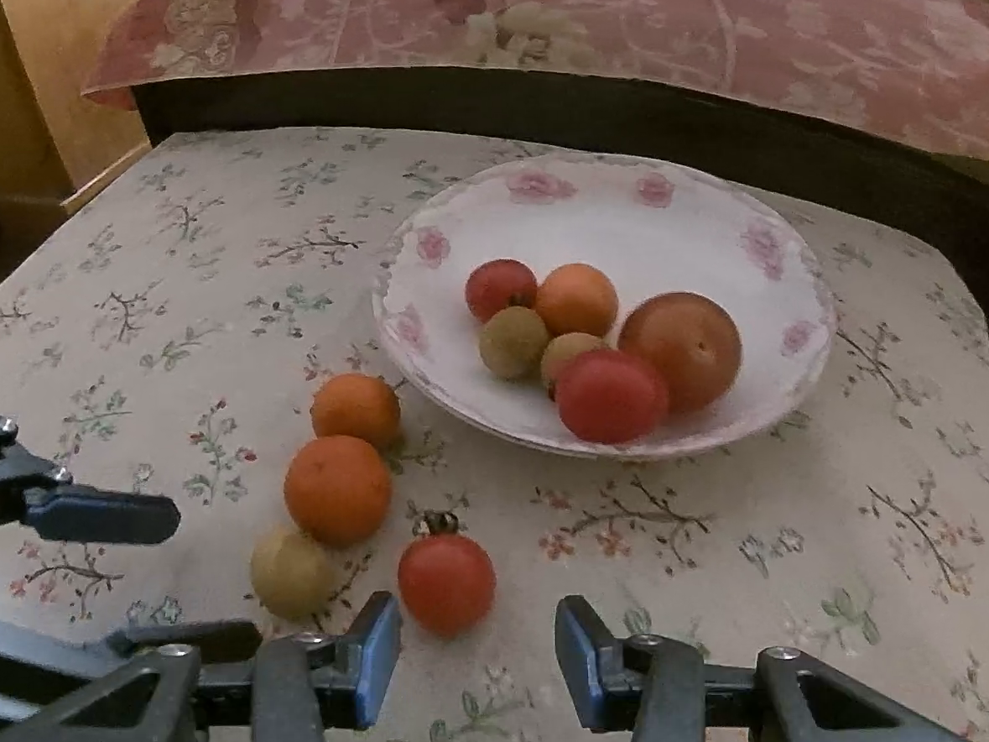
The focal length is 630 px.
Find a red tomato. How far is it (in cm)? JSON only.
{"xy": [500, 284], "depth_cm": 23.5}
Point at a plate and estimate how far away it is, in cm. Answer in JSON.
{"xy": [663, 227], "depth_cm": 27.4}
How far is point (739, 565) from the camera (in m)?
0.190
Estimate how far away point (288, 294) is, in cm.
29.2
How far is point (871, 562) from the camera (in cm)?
18.2
